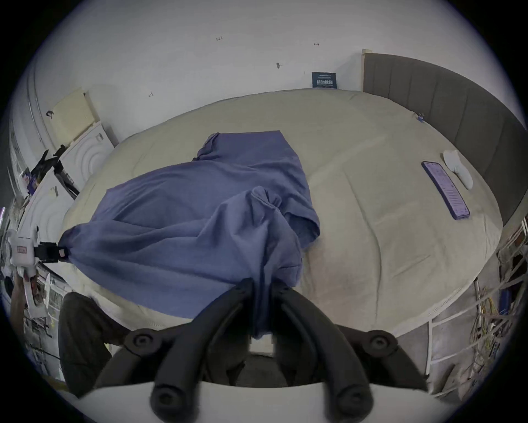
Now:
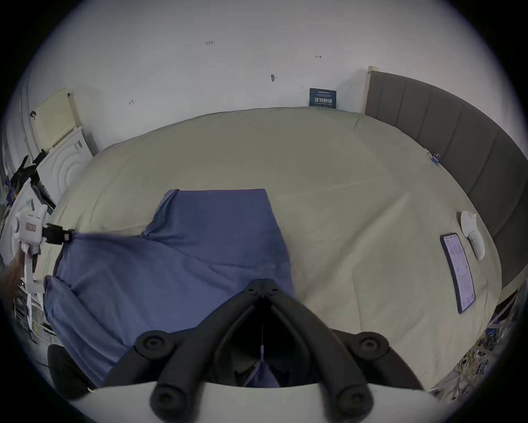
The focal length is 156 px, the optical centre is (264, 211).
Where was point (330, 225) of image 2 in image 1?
[326, 144]
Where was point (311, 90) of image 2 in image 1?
[313, 74]
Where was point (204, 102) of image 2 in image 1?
[219, 90]
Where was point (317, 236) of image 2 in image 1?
[317, 149]
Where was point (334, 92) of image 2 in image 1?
[334, 75]
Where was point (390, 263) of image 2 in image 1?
[374, 164]
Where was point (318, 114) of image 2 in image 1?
[320, 92]
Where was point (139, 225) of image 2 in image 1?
[185, 161]
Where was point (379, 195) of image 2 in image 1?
[363, 133]
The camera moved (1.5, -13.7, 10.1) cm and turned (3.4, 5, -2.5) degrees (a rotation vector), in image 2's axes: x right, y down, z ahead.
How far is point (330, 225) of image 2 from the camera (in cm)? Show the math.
Match in image 1: (326, 144)
Lens distortion: too large to triangulate
Depth by eye: about 21.1 cm
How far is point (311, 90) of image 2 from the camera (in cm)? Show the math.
Match in image 1: (313, 74)
Lens distortion: too large to triangulate
Depth by eye: about 73.2 cm
